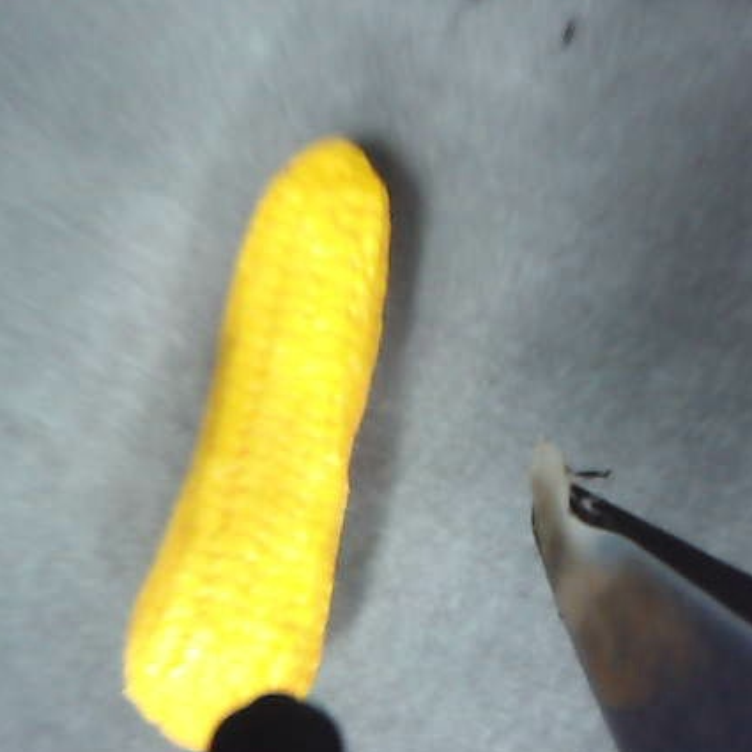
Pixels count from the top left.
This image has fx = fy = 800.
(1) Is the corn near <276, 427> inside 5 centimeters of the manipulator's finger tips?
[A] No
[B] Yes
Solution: B
